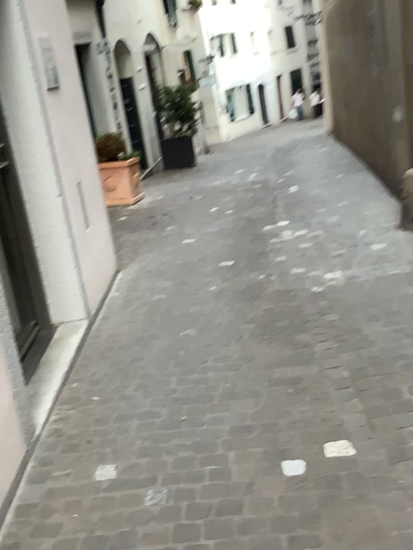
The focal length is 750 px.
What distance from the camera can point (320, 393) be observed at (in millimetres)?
3260

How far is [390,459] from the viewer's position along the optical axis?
268 cm

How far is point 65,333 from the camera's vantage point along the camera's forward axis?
422 centimetres

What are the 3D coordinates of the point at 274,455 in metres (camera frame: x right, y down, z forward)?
(0.25, 0.67, 2.80)

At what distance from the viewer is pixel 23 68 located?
13.3 ft

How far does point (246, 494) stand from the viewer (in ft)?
8.45

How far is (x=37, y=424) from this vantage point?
10.5 feet

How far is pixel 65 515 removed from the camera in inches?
102

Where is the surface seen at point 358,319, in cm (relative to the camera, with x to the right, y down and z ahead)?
(81, 24, 401)

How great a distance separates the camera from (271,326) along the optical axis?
4087 mm

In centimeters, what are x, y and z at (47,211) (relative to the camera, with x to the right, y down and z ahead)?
(-90, -36, 421)

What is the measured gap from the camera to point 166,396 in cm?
341
